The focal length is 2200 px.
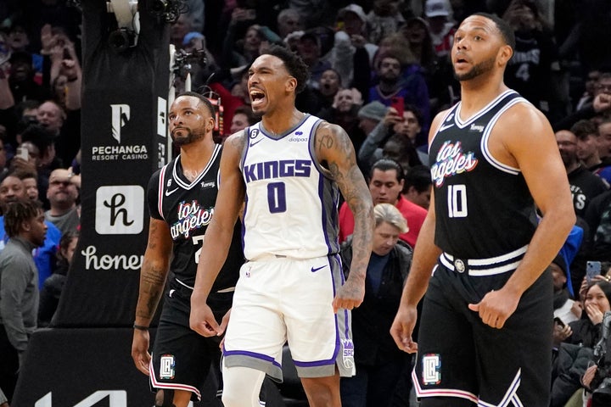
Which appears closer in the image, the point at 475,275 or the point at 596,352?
the point at 475,275

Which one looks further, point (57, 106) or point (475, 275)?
point (57, 106)

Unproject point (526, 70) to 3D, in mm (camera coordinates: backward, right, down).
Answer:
(-24953, 2510, -1508)

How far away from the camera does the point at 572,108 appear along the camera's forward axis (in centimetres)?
2636

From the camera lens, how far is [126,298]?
16.2 metres

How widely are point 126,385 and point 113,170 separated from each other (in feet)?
5.26

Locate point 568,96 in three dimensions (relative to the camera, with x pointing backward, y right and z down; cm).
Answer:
(-2572, 307, -126)

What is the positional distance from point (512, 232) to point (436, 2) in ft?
61.4

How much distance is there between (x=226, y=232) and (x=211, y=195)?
2.08 m

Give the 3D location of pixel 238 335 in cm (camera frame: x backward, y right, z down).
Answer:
(-1084, -33, 65)

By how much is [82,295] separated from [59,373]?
599 millimetres

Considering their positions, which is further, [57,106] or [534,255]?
[57,106]

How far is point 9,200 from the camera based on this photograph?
2111 cm

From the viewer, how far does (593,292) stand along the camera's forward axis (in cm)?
1570

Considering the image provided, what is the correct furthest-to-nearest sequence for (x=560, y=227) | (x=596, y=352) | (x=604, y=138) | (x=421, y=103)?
1. (x=421, y=103)
2. (x=604, y=138)
3. (x=596, y=352)
4. (x=560, y=227)

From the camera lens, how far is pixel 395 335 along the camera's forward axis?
984 cm

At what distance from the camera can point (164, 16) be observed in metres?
16.2

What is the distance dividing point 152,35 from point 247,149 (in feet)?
16.7

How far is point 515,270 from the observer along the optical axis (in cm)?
899

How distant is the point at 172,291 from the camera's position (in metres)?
13.5

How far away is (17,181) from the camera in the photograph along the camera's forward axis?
69.9 feet

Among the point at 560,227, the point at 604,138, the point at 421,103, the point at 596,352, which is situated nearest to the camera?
the point at 560,227

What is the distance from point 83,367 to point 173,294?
285 cm
